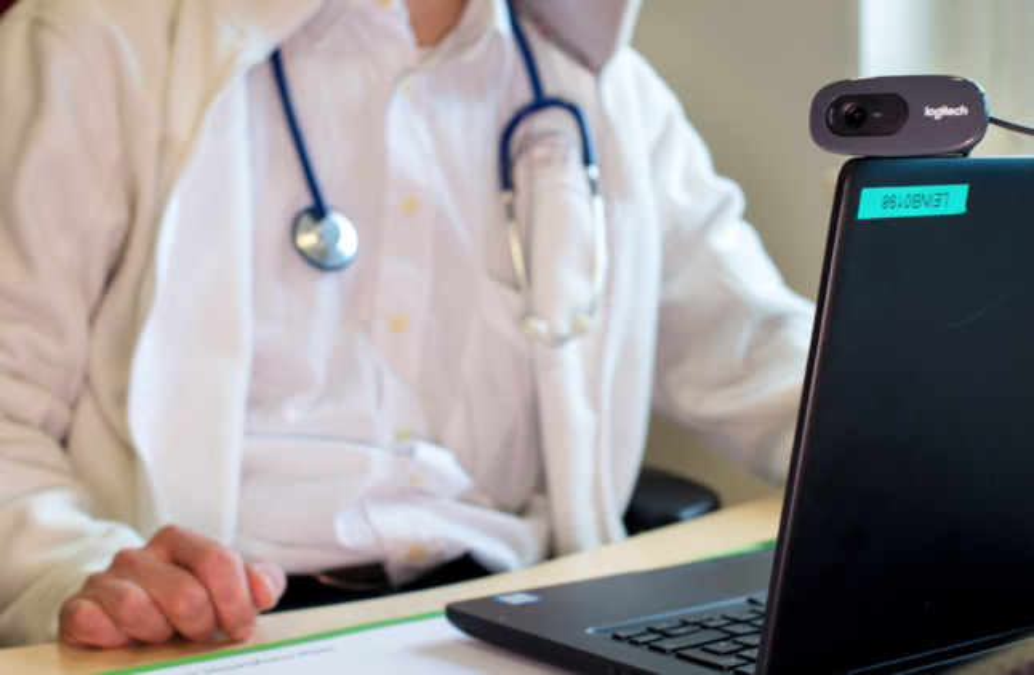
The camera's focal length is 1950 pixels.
Q1. Range to the spot at x=40, y=130?
A1. Approximately 121 cm.

Q2. The webcam seen at x=900, y=115 is how far from the camera?
A2. Approximately 77 cm.

Q3. What's the depth to the stethoscope tubing seen at x=298, y=136?
A3. Approximately 131 cm.

Q4. How far away from the viewer does the spot at x=709, y=256 sit?
A4. Approximately 149 cm.

Q5. Find the depth of the spot at x=344, y=440.
A5. Approximately 130 cm.

Q6. Tell me the distance from the viewpoint to the spot at x=349, y=203.
A6. Approximately 133 cm.

